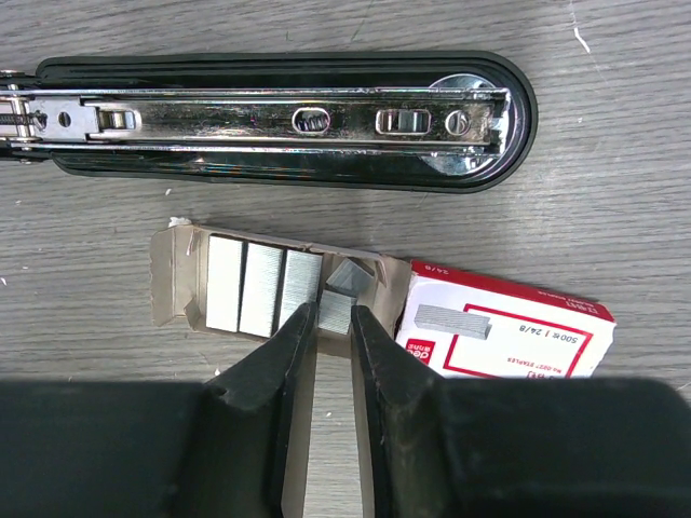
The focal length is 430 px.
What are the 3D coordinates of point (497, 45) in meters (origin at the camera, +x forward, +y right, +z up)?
(0.124, 0.046, 0.064)

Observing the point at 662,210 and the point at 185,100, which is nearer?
the point at 185,100

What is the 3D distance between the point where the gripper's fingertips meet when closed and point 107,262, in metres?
0.091

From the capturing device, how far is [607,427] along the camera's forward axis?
3.2 centimetres

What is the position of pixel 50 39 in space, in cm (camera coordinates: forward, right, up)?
(13.7, -9.5, 7.4)

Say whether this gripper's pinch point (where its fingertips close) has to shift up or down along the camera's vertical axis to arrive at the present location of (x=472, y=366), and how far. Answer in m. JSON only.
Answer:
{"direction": "down", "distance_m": 0.018}

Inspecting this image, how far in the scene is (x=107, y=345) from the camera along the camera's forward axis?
0.178 m

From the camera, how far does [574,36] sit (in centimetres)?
12.1

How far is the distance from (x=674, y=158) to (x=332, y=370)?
0.446 feet

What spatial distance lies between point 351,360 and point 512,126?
0.301ft

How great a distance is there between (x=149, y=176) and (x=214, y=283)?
0.043 m

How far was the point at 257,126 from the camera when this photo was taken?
0.369 ft

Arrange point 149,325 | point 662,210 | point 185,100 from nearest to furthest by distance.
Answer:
point 185,100
point 662,210
point 149,325

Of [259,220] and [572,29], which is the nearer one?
[572,29]

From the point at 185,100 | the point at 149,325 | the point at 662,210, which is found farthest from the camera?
the point at 149,325

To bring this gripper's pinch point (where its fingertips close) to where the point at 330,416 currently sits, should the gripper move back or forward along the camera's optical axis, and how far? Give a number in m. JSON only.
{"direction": "forward", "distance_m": 0.027}

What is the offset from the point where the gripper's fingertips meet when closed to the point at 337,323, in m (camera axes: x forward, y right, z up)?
(0.003, 0.001, -0.003)

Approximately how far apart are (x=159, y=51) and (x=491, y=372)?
155 mm

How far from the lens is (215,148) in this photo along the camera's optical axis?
117 mm

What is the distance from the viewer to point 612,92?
12.4 centimetres

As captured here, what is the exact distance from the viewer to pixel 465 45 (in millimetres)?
125

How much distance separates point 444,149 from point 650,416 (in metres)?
0.086

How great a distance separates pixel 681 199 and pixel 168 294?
0.579 ft

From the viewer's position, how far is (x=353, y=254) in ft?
0.474

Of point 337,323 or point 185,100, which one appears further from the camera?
point 337,323

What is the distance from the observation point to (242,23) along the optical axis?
13.0 centimetres

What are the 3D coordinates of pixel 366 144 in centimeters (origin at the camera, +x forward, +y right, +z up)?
(10.9, 0.7, 3.1)
